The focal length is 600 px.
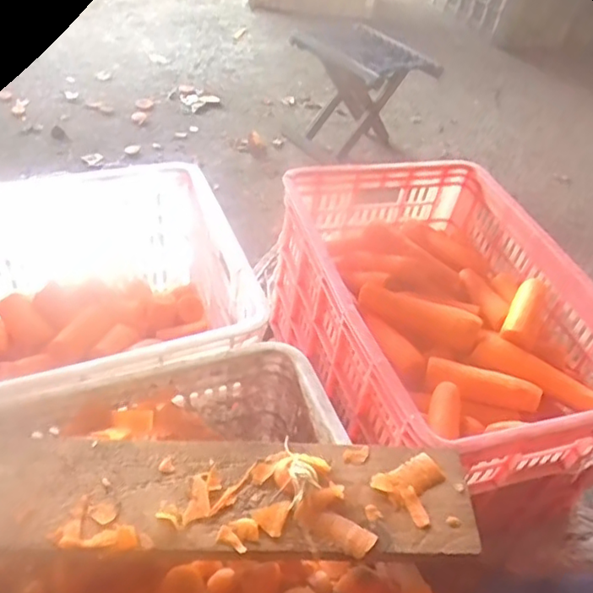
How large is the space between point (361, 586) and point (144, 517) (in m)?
0.192

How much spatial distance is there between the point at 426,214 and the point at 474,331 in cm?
27.8

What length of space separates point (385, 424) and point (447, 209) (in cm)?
48.1

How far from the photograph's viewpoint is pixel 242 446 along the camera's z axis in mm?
540

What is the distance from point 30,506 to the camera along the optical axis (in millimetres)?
478

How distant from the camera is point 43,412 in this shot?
58.6cm

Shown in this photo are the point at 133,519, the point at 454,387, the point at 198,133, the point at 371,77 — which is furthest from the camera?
the point at 198,133

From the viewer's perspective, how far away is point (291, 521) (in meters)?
0.495

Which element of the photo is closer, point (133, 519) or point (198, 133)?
point (133, 519)

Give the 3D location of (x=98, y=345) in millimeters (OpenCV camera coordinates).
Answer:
(-281, 69, 848)

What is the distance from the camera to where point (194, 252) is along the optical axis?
93.9cm

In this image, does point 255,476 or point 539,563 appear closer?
point 255,476

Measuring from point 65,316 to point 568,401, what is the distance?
2.330ft

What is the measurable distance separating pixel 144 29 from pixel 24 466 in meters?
1.671

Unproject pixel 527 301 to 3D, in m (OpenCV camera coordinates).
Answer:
(0.322, 0.008, 0.834)

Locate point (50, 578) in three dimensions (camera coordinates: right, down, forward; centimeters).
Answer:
(-20.9, 23.9, 50.8)

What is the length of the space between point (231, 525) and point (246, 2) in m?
2.161

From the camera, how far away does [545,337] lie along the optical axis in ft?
2.750

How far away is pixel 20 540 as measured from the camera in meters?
0.457

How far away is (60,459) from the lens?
0.510 metres

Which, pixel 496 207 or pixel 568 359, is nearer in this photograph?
pixel 568 359

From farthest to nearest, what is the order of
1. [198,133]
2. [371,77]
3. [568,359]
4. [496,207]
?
[198,133] → [371,77] → [496,207] → [568,359]

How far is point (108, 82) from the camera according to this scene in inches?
63.02
